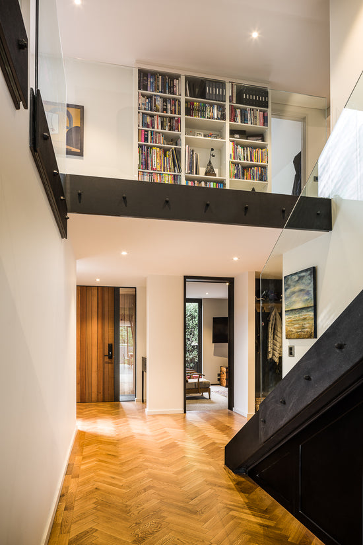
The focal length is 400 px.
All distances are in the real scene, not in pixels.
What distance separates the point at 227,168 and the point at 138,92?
121cm

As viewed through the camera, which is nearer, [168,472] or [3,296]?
[3,296]

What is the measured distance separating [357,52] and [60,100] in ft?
9.02

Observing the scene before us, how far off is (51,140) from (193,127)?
2.45 m

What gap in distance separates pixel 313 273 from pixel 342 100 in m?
2.21

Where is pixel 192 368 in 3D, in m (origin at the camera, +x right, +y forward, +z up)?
(0.31, 11.26, -2.69)

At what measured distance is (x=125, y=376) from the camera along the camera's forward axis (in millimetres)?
8672

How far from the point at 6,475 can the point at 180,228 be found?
289 centimetres

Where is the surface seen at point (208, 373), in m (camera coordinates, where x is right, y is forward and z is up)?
(0.77, 11.23, -2.83)

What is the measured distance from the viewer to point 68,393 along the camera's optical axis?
4426 mm

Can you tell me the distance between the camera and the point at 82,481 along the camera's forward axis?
3.83 metres

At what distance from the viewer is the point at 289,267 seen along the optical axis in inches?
113

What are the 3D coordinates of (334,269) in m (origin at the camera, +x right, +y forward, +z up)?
(0.90, 2.35, 0.02)

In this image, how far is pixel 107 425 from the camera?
6.20 meters

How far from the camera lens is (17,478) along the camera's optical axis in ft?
5.32

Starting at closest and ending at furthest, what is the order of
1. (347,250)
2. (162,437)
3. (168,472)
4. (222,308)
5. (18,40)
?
1. (18,40)
2. (347,250)
3. (168,472)
4. (162,437)
5. (222,308)

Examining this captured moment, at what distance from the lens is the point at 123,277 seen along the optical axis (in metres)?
7.47

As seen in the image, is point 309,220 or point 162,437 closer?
point 309,220

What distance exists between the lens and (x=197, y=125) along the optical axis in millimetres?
4496

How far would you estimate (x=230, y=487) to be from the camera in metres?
3.70

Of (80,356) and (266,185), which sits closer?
(266,185)

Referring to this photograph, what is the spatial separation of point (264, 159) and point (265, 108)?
593mm

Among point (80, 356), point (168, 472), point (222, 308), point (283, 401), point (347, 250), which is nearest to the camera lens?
point (347, 250)
